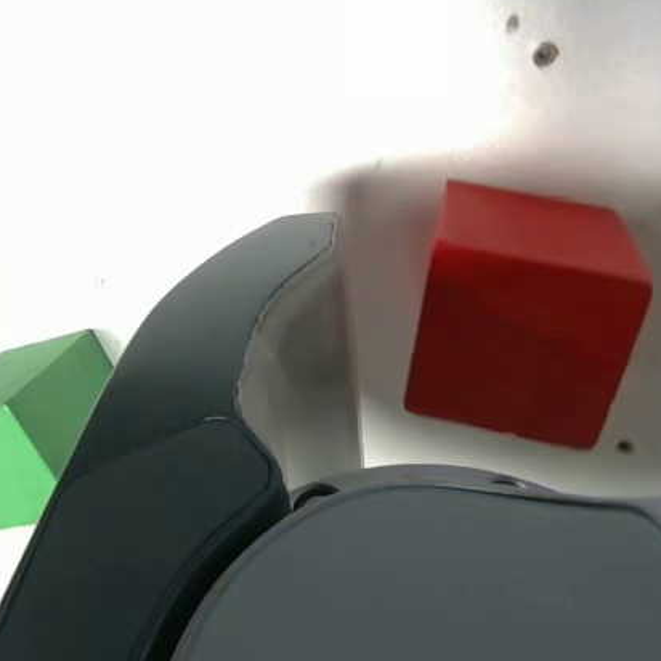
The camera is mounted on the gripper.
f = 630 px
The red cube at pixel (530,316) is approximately 3.9cm in width.
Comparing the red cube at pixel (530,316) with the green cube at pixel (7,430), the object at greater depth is the green cube.
